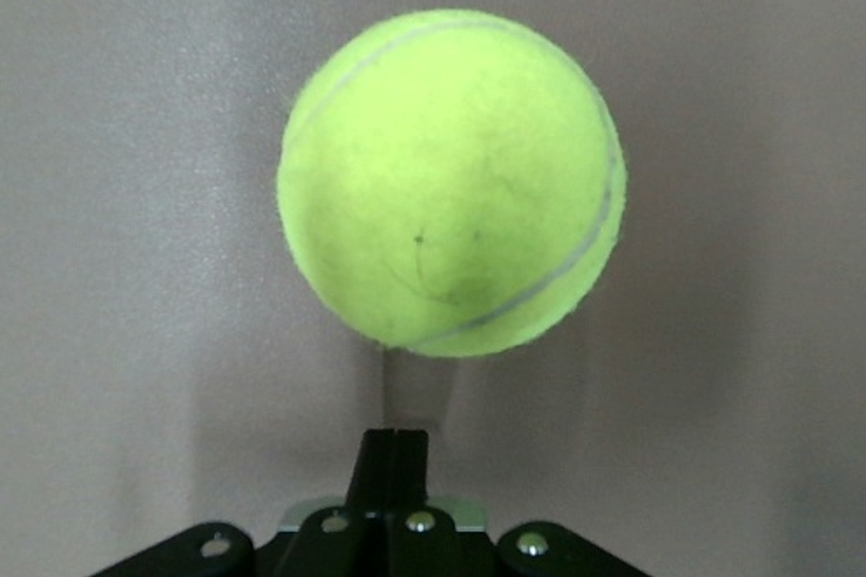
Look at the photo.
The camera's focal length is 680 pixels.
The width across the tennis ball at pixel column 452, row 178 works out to 6 cm.
